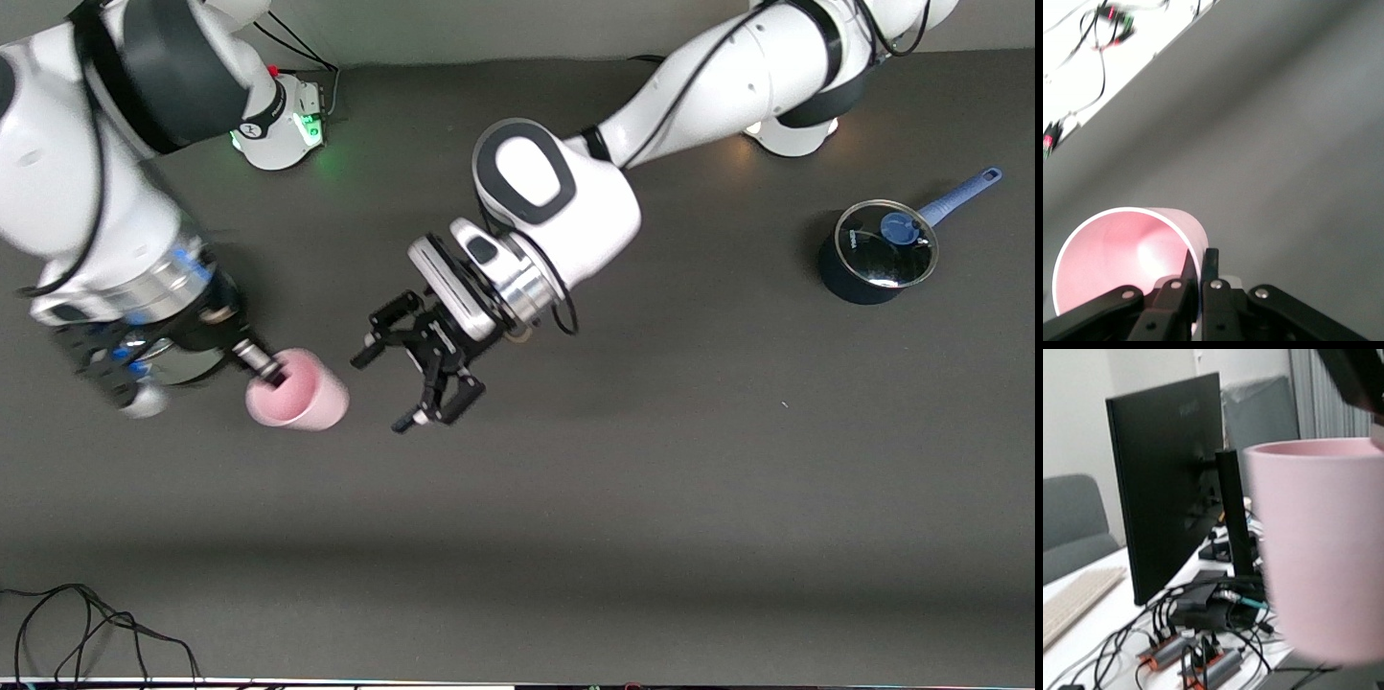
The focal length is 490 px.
(1) Give me the direct distance from the cup @ (1341,549) to the surface at (1334,565).
Solution: 0.9 centimeters
(2) Would you say the cup @ (1341,549) is behind the surface at (1252,399), depth-wise, from the camera's view?
Solution: no
(3) The surface at (1044,619) nearer to the lens than the surface at (1334,565)?
Solution: no
(4) Judging by depth only, is the surface at (1118,586) nearer to the viewer than the surface at (1337,460)?
Solution: no
